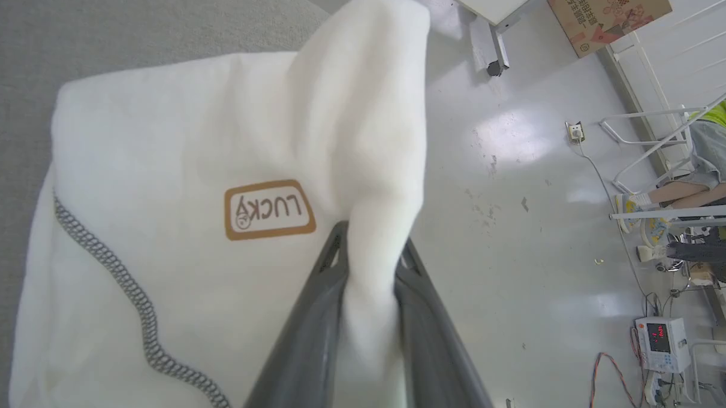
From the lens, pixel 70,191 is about 0.12 meters away.
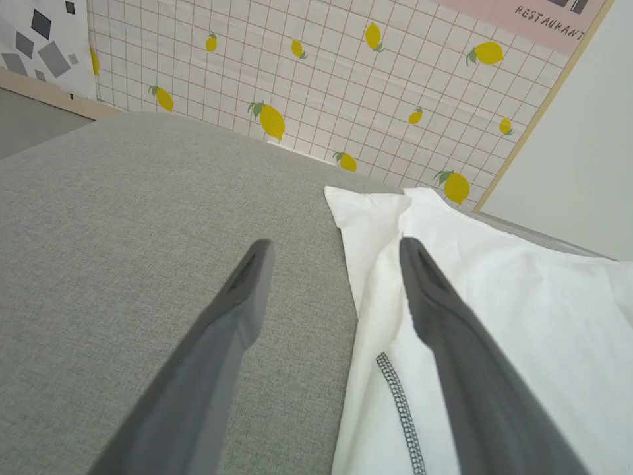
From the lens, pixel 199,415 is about 0.06 meters away.
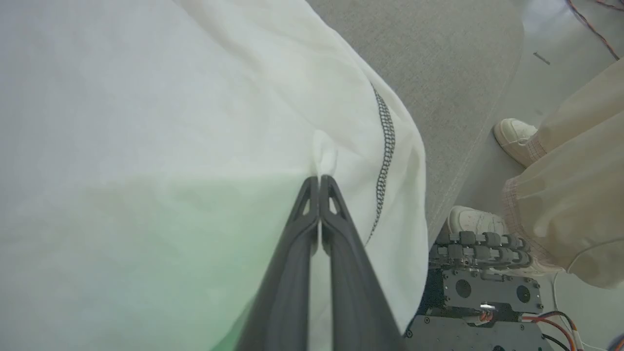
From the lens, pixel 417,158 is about 0.16 meters away.
